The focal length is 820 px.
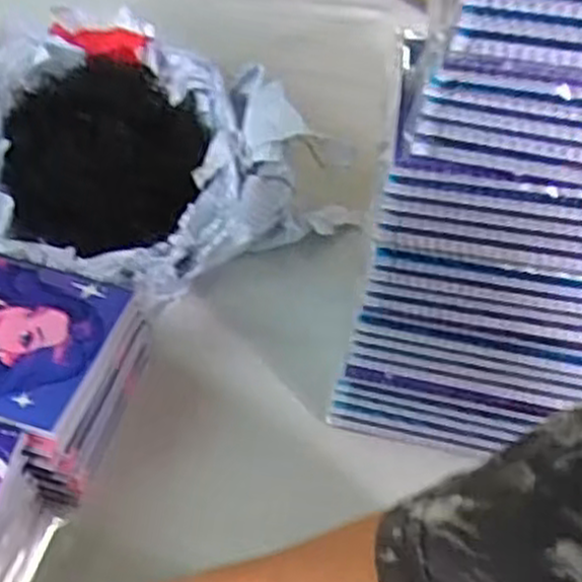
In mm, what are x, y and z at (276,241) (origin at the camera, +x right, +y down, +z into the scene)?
(-16, -41, 738)

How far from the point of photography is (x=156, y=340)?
65.1cm

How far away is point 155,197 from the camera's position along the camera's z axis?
2.242ft

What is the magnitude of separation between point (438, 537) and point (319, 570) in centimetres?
4.4

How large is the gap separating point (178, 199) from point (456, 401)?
0.28 metres

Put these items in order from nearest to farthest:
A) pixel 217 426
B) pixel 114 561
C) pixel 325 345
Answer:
pixel 114 561, pixel 217 426, pixel 325 345

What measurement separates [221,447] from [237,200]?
204 mm

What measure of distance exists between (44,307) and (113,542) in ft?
0.57

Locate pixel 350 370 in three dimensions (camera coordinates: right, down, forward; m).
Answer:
(0.040, 0.057, 0.584)

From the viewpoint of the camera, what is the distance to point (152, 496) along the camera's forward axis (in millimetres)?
549

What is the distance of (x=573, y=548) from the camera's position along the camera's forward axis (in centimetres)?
22.1

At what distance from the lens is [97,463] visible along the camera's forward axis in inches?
21.67

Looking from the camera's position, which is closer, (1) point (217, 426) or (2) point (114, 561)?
(2) point (114, 561)

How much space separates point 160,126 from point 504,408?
14.45 inches

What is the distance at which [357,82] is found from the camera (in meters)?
1.01

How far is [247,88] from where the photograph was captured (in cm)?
74.8

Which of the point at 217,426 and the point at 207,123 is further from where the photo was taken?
the point at 207,123

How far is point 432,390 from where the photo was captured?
585 millimetres

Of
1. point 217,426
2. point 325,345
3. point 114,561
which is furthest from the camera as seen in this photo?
point 325,345

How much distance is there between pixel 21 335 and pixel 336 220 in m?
0.32

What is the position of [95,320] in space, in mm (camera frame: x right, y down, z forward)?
(-139, 21, 569)

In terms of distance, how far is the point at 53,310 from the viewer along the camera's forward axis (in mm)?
570
